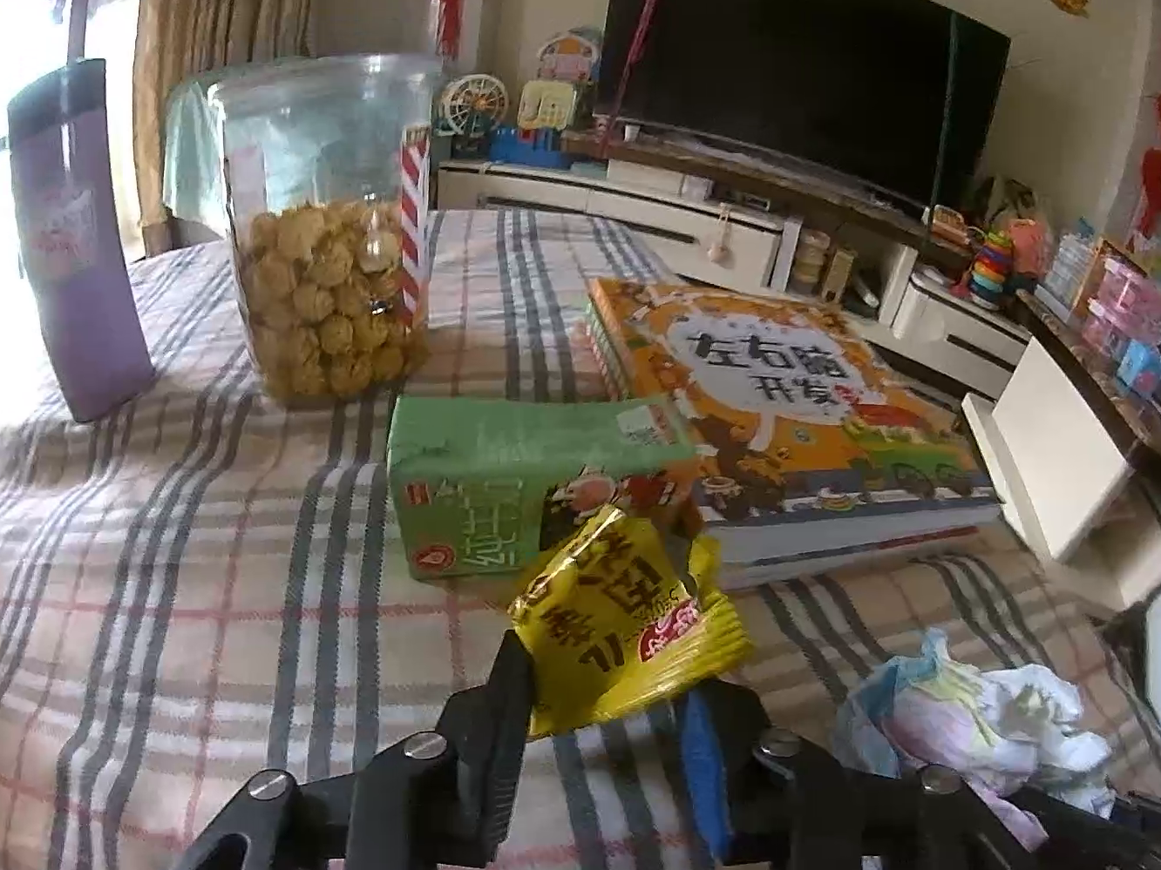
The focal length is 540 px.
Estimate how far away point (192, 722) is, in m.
0.103
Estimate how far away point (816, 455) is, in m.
0.173
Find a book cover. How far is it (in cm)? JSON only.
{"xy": [811, 435], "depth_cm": 18.1}
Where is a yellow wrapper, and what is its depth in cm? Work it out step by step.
Location: (607, 620)
Edge pixels: (523, 642), (713, 578)
Span in the image = √((713 − 523)² + (642 − 578)²) = 200 px
Actual span ≈ 3.9 cm
Distance = focal length × actual span / span in the image = 540 × 3.9 / 200 = 10.5 cm
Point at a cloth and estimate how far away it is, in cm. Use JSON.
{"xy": [186, 604], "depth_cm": 12.7}
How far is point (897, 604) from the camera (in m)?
0.157
